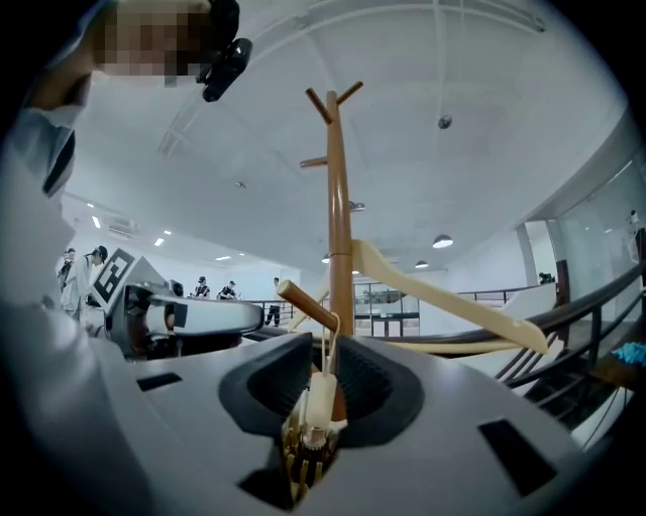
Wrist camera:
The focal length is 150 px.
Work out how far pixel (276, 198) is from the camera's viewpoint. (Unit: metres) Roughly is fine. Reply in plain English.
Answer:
About 3.4 meters from the camera.
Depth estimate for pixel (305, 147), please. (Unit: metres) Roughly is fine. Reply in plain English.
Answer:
Estimated at 2.3 meters.
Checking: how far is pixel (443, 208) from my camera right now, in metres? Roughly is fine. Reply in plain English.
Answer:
Around 3.4 meters.
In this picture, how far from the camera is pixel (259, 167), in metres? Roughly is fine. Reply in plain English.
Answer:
Pixel (259, 167) sits about 2.6 meters away.
